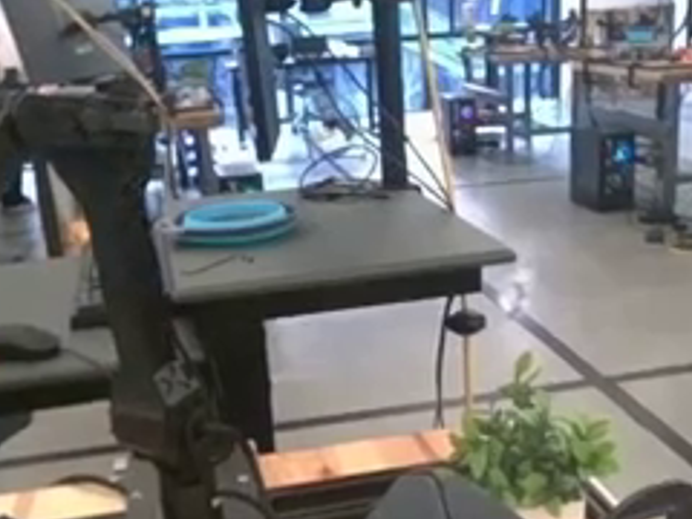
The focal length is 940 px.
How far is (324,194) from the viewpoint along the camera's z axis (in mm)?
1663

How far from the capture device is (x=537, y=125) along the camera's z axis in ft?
19.81

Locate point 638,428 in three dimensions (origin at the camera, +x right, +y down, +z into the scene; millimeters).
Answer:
(905, 523, 2835)

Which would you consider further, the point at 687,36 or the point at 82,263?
the point at 687,36

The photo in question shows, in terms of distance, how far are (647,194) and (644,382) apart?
2.33 metres

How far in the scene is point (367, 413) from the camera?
3084 millimetres

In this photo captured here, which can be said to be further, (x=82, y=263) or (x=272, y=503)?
(x=82, y=263)

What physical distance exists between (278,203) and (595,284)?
2.96m

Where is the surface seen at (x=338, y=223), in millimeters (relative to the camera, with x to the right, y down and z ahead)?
(-11, -52, 1453)

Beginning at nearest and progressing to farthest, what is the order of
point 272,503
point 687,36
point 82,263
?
point 272,503
point 82,263
point 687,36

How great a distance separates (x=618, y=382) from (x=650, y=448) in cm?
48.6

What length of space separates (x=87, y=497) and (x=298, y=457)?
22.4cm

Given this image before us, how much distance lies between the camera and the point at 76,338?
4.028 feet

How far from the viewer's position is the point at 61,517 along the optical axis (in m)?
0.91

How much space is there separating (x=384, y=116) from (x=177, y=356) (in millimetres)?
897

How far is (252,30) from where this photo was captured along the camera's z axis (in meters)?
1.31

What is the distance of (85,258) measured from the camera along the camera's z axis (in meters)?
1.59

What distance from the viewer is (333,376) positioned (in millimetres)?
3405

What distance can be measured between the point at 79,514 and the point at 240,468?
0.549 ft

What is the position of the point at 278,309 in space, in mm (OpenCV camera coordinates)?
(-86, 67, 1193)

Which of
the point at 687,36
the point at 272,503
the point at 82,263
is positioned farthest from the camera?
the point at 687,36

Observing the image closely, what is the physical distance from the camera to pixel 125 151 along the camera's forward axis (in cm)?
71.5
